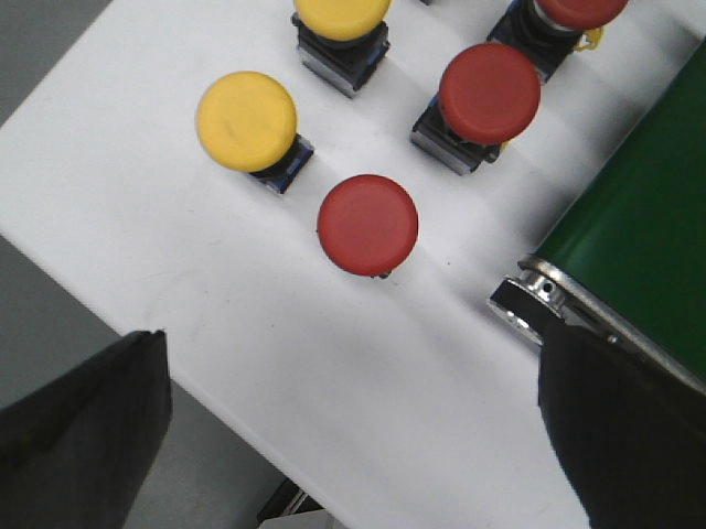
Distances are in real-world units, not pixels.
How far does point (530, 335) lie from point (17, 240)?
247mm

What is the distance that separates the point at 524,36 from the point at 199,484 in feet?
3.333

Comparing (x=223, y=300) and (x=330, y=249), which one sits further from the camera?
(x=223, y=300)

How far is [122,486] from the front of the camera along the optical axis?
83mm

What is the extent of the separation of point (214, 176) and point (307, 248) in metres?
0.059

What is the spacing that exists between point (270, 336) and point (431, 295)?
83 mm

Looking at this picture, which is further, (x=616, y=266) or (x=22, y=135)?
(x=22, y=135)

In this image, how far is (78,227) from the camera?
0.892 feet

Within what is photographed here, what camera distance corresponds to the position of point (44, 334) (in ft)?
3.338

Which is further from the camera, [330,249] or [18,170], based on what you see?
[18,170]

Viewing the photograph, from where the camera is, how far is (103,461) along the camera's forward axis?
0.077 metres

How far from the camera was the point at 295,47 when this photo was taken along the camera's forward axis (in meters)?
0.278

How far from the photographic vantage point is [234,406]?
10.59 inches

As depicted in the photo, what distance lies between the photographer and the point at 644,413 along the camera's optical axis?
76mm

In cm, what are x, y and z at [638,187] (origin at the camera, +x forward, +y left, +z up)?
(20.7, -10.8, 2.0)

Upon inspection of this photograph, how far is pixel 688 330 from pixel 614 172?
65 millimetres

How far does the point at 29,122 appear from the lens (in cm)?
27.5

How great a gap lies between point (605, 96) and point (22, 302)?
42.15 inches

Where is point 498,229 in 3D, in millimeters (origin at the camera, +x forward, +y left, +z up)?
(274, -73, 5)

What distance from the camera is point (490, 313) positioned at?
0.273 m

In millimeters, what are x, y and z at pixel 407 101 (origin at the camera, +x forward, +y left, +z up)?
(277, -27, 71)
